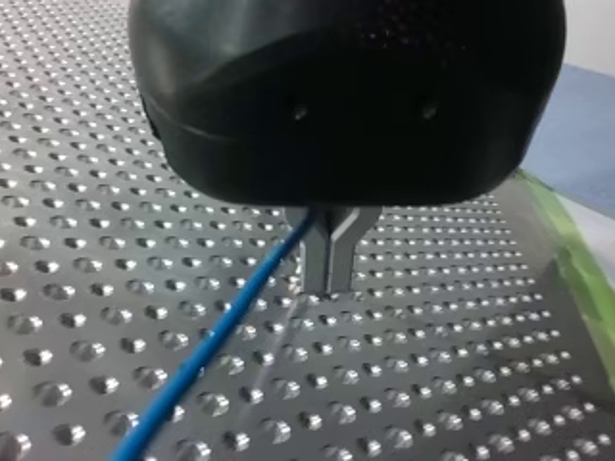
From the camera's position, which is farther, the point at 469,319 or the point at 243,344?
the point at 469,319

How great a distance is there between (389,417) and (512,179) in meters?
0.464

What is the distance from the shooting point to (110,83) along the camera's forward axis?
388mm

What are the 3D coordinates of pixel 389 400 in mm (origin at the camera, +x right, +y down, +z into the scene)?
(29, 60, 207)

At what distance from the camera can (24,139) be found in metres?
0.271

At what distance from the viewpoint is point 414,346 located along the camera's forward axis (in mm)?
245

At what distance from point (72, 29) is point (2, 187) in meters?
0.284

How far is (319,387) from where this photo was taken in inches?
7.90

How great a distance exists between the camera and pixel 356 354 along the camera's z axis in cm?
22.4

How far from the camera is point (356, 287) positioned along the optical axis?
0.888ft

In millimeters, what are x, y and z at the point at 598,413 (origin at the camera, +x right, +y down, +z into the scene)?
(126, 80, 257)

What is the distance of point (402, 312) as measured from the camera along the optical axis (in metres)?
0.268

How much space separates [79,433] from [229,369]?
0.054 m

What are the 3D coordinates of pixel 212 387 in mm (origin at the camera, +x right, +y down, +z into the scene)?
(-29, 48, 177)

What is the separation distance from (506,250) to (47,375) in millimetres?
321

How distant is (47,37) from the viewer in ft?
1.376

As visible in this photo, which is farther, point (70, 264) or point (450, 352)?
point (450, 352)

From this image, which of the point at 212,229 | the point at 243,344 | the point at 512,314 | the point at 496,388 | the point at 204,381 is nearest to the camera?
the point at 204,381

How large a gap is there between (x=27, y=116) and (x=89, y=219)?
0.101 metres

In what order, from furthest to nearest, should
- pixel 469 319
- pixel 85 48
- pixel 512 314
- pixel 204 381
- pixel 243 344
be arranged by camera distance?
1. pixel 85 48
2. pixel 512 314
3. pixel 469 319
4. pixel 243 344
5. pixel 204 381

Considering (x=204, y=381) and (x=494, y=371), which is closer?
(x=204, y=381)

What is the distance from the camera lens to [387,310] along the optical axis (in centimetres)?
26.8

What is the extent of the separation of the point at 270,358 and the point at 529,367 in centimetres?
13.3
